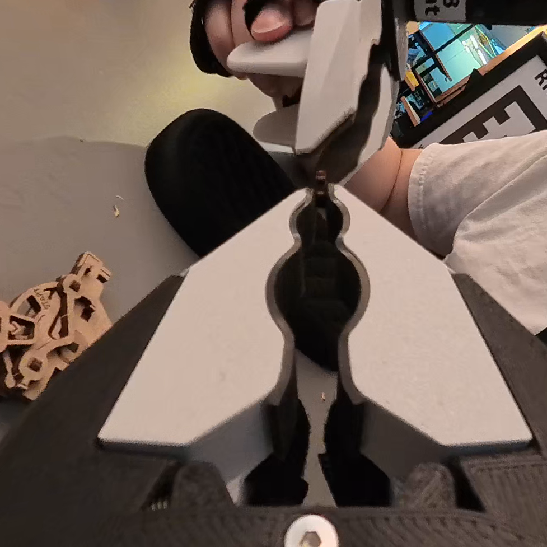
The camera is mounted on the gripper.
Point [492, 185]: how much farther than point [83, 113]? 5.6in
need distance point [335, 207] to point [492, 185] 12.0in
If you stretched a string from point [83, 113] straight to point [228, 196], how long would it be? 3.1in
What's the depth of point [311, 394] in this frame? 10.0in
When you look at this photo, can you tell me which of the two, point [271, 24] or point [228, 196], is positioned farther away from the camera that took it? point [228, 196]
From this vantage point, how far off is point [393, 32]? 8.1in
What's the distance from my viewpoint to point [335, 207]? 4.6in
